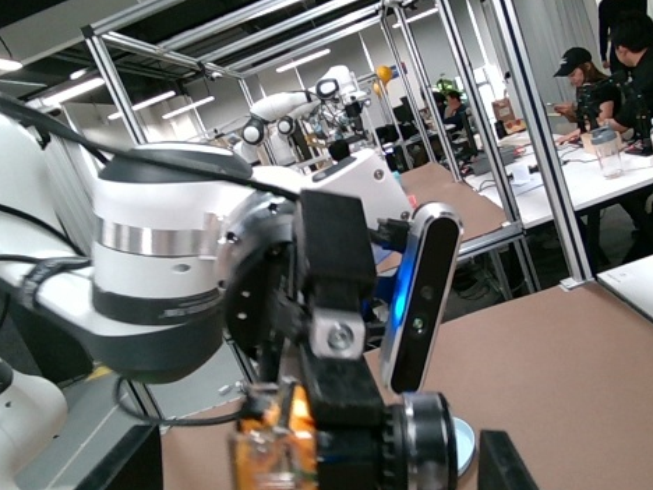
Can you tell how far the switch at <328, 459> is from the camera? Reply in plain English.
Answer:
From where the picture was taken, the switch at <328, 459> is about 0.226m away.
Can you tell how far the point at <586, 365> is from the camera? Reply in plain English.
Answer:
From where the picture was taken, the point at <586, 365> is about 0.946m away.
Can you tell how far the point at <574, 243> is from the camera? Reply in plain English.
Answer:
From where the picture was taken, the point at <574, 243> is about 1.266m away.
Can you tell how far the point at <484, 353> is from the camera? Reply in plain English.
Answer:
From where the picture was taken, the point at <484, 353> is about 1.134m away.
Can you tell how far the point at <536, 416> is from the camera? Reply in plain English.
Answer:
From where the picture was taken, the point at <536, 416> is about 0.872m away.
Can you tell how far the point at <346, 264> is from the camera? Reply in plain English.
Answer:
From where the picture was taken, the point at <346, 264> is about 0.272m away.
